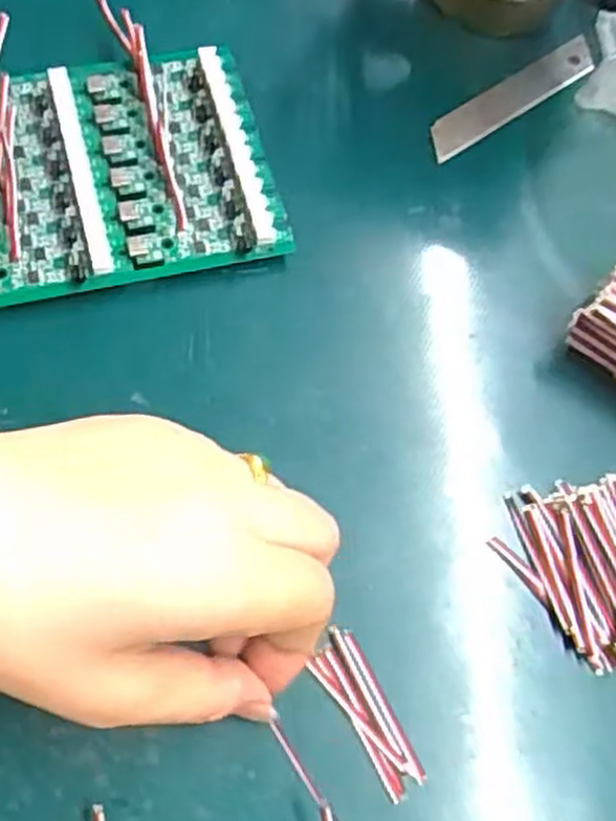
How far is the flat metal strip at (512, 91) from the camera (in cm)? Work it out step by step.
Edge pixels: (432, 146), (590, 49)
True size ≈ 8.0 cm
Size in pixels = √((590 − 432)² + (146 − 49)²) = 185 px
Focal length ≈ 810 px
Distance from the camera = focal length × true size / size in pixels = 810 × 8.0 / 185 = 35.0 cm
